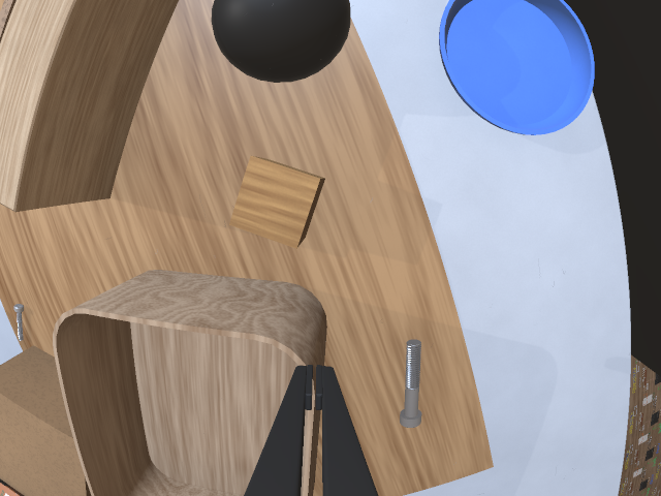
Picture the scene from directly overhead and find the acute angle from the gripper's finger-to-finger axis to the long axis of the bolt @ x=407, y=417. 86°
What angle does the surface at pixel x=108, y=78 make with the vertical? 0°
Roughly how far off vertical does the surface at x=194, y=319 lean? 0°
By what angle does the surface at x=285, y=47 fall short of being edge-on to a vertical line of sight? 40°
